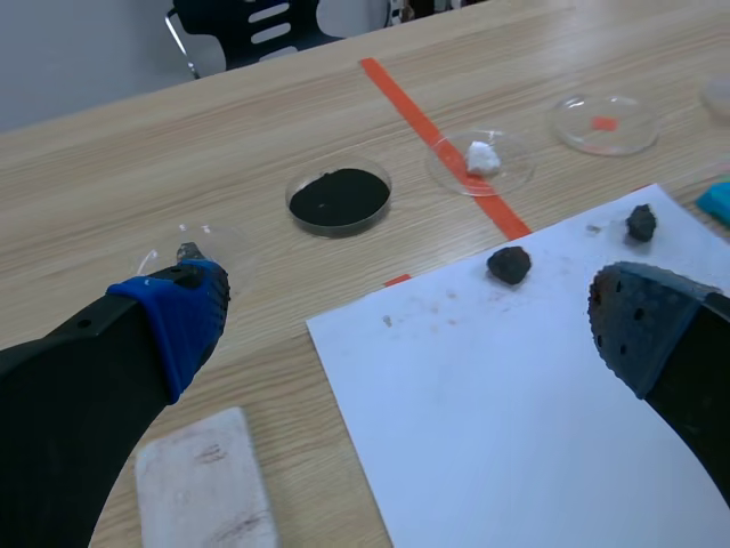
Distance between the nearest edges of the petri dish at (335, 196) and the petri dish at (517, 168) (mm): 38
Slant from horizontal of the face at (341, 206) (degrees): 2
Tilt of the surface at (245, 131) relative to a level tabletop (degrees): 0
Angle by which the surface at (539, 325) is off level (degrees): 0
